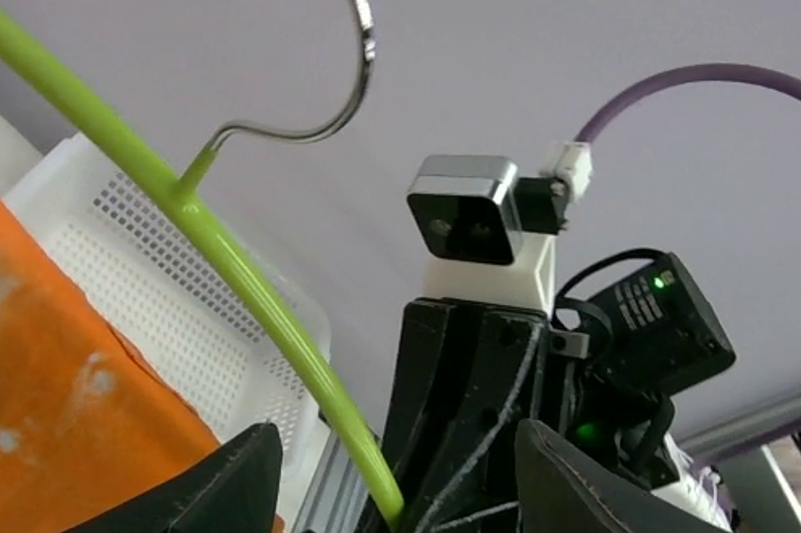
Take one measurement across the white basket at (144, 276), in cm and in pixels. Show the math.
Real span ≈ 36.4 cm
Opposite edges: (37, 164), (304, 446)
Span in pixels = √((304 − 37)² + (446 − 164)²) = 388 px
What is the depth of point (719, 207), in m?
0.634
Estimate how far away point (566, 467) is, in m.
0.109
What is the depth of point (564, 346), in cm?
25.5
